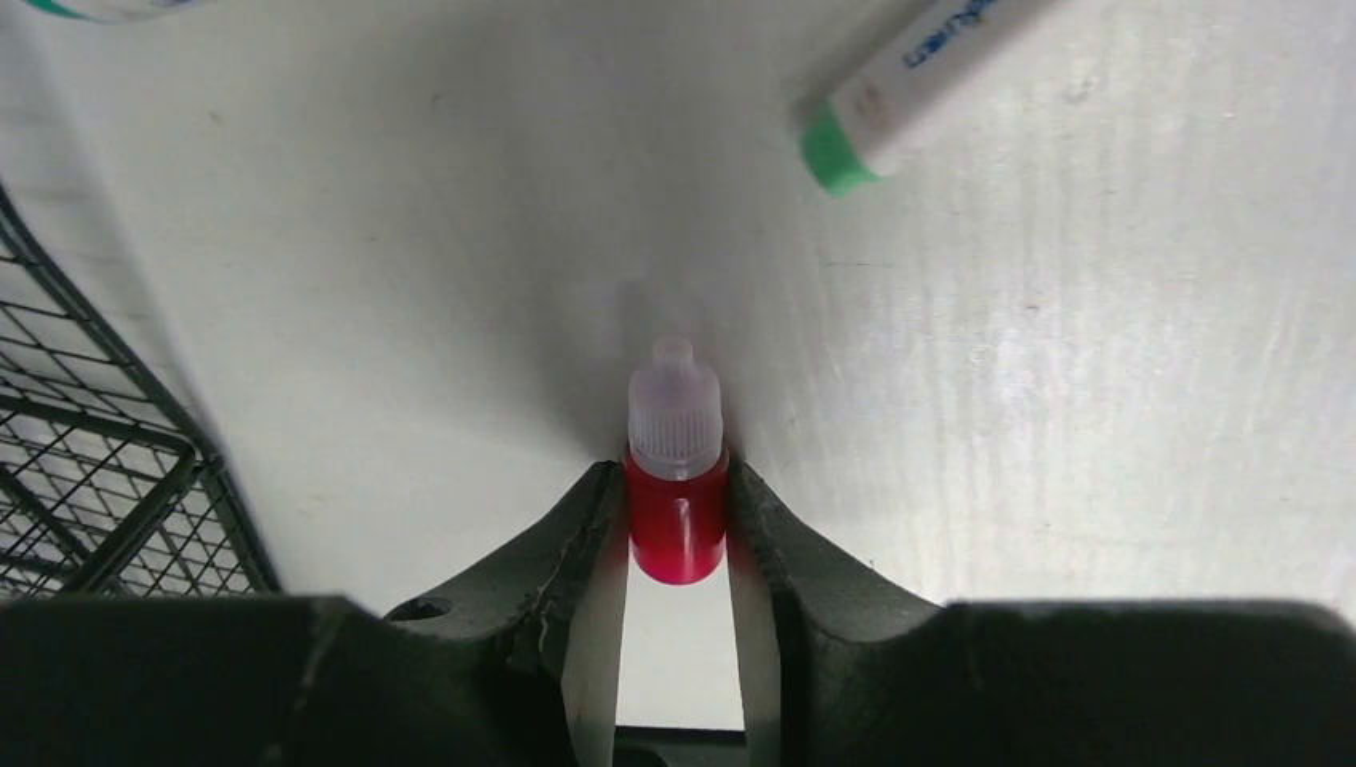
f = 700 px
Please give distance of the small red bottle at 675,427 from the white marker at 963,51.
Answer:
7.4 centimeters
Can you tell how far the white marker at 963,51 is from the camera?
Answer:
7.6 centimeters
Find the distance between the small red bottle and the camera.
Answer:
12.6 centimeters
Planning a pinch grasp on the small red bottle: how wide is it?
Answer:
2.0 centimeters
